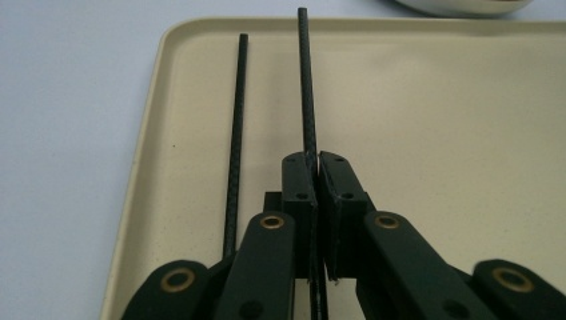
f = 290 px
what depth is the point at (120, 287) at
(in cm)
Answer:
about 10.0 cm
How far from the camera would you say the point at (50, 216) is in cm?
Answer:
about 12.1 cm
I'm wondering how far the point at (212, 244) is from the point at (462, 178). (in cm)
Answer:
about 13.0 cm
Report the depth value at the point at (462, 178). (in cm)
Answer:
about 15.1 cm
Taking 20 cm as the threshold, is the point at (182, 220) beyond it from the camera? Yes or no?
Answer:
no
How far would I have to move to get from the point at (443, 226) to the point at (50, 216) in a straight line in cm?
Answer:
about 17.3 cm
Camera-to-point at (443, 226) range in cm?
Answer:
about 13.2 cm
